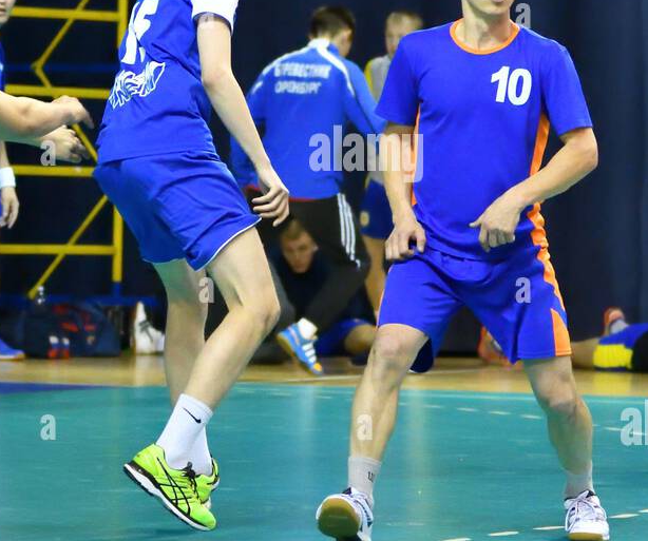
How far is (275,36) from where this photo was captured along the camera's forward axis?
622 inches

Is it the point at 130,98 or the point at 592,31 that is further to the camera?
the point at 592,31

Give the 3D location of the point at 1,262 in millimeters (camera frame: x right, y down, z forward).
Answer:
(-2352, -63, 15626)

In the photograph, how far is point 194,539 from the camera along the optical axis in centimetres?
629

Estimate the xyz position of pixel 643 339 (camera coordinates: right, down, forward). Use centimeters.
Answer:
(203, 44, 1358)

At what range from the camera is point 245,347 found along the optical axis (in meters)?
6.46

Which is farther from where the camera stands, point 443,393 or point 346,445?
point 443,393

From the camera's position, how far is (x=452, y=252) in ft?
20.3

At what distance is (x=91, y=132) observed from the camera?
15.2 metres

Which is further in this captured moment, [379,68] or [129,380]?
[379,68]

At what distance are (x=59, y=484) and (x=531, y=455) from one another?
2.13 m

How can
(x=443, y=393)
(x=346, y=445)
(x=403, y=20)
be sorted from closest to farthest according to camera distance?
(x=346, y=445) < (x=443, y=393) < (x=403, y=20)

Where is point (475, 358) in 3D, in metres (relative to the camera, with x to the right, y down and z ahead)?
(1.07, 0.62, 15.10)

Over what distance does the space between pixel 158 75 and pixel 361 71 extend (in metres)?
7.65

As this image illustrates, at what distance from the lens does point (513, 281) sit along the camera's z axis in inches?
243

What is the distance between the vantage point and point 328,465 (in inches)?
322

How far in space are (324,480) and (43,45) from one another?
849 cm

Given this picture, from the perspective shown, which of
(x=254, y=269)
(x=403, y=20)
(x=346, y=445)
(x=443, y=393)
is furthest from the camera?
(x=403, y=20)

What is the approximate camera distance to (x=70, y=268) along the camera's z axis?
1566cm

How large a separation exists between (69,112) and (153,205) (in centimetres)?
59

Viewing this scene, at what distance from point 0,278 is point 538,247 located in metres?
9.92

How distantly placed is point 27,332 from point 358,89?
273 centimetres

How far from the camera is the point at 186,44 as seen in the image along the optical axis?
6643mm
